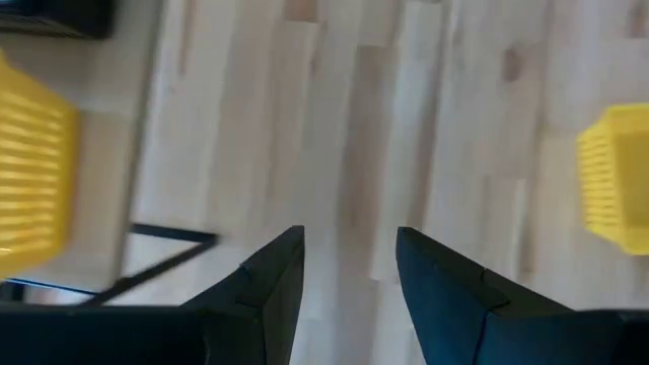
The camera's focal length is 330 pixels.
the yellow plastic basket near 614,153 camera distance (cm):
25.1
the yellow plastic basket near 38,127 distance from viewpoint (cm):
16.7
